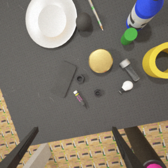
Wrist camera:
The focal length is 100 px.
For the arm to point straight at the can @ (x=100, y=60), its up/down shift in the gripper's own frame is 7.7 centimeters up.
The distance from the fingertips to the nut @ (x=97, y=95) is 26.6 centimeters.
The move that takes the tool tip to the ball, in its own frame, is 1.1 centimeters right, 19.9 centimeters up and 25.1 centimeters forward.
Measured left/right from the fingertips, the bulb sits 16.1 centimeters right.
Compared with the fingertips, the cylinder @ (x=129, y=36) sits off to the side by 15.2 centimeters right.
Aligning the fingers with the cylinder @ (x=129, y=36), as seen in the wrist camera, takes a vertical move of 15.1 centimeters up.
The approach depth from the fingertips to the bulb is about 22.2 centimeters.
